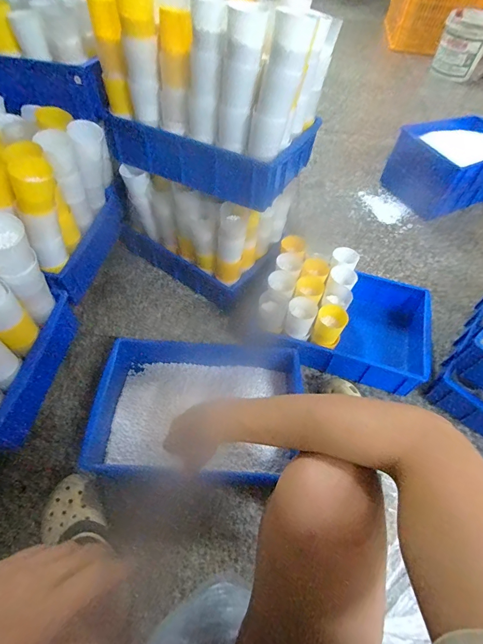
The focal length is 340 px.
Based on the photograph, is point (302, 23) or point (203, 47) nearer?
point (302, 23)

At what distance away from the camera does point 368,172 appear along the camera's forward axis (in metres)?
1.354

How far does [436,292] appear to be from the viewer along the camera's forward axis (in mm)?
997

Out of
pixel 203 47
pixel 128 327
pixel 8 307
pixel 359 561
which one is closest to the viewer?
pixel 359 561

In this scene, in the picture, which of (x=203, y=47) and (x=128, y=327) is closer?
(x=203, y=47)

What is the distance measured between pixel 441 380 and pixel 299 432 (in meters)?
0.580

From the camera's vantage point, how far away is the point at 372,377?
0.770 m

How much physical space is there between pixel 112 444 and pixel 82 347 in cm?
26.4

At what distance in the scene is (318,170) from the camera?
53.98 inches

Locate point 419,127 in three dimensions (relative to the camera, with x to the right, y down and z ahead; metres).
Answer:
(0.613, -0.668, 1.183)

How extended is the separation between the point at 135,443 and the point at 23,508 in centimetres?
24.4

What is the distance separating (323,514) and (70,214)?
2.204 ft

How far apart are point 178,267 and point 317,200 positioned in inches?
23.49

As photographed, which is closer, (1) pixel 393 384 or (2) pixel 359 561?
(2) pixel 359 561

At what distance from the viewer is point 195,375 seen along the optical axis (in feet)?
2.549

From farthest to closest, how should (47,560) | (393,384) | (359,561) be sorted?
1. (393,384)
2. (359,561)
3. (47,560)

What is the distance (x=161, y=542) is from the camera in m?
0.619

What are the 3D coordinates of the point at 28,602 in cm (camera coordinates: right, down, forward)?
(-13.0, 17.1, 21.0)

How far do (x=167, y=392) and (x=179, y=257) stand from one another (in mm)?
366

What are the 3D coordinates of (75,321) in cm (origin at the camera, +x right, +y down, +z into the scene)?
(-32.1, -0.2, 66.4)

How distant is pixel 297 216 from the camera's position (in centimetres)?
114.7

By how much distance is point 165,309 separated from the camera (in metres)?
0.907

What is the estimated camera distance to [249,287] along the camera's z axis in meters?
0.919
